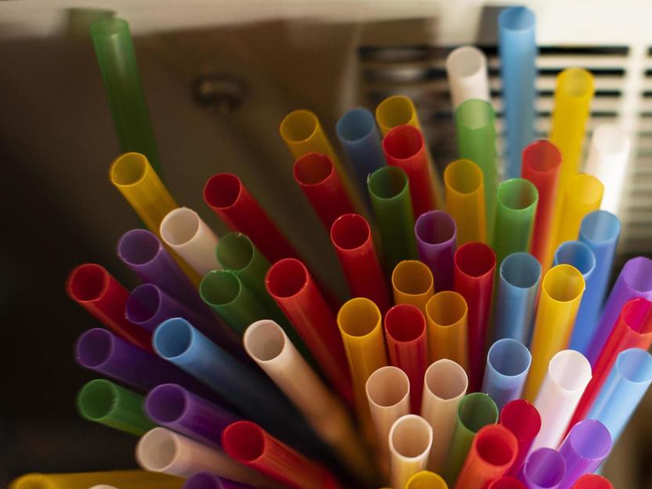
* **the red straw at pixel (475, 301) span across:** 0.6cm
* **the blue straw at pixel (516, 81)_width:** 0.6cm
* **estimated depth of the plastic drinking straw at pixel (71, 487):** 21.2cm
